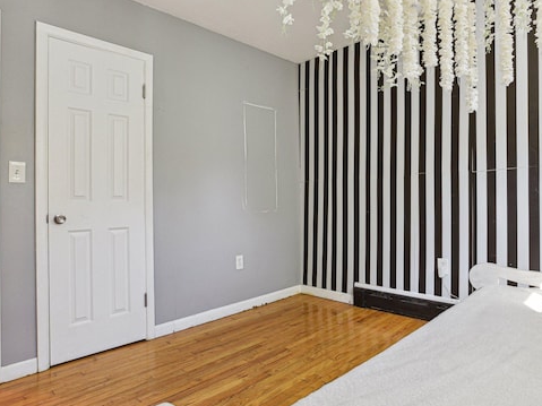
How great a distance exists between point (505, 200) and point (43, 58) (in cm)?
312

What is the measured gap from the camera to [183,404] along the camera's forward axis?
1783 millimetres

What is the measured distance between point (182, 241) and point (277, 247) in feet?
3.63

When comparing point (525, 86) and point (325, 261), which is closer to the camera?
point (525, 86)

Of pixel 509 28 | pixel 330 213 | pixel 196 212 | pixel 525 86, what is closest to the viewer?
pixel 509 28

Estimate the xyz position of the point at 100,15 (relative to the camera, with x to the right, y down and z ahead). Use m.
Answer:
(-1.15, -1.27, 2.43)

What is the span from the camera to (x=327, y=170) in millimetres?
3576

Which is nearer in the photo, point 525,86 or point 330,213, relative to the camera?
point 525,86

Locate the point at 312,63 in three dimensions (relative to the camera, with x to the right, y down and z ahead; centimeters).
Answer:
(43, -143, 367)

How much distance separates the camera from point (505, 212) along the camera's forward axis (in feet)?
8.00

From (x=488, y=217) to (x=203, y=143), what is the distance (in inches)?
88.5

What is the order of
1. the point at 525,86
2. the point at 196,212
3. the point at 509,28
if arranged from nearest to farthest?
1. the point at 509,28
2. the point at 525,86
3. the point at 196,212

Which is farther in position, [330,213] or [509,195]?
[330,213]

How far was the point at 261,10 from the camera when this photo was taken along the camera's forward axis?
274 cm

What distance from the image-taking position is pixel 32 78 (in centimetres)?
216

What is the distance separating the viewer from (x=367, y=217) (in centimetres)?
326

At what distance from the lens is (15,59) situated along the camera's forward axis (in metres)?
2.10

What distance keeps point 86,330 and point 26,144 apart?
1223mm

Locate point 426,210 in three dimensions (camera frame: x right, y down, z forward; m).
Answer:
(1.26, 0.06, 2.88)

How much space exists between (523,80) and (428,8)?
171cm

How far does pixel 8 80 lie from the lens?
208 centimetres

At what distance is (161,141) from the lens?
2.74 metres

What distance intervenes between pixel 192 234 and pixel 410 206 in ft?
5.96
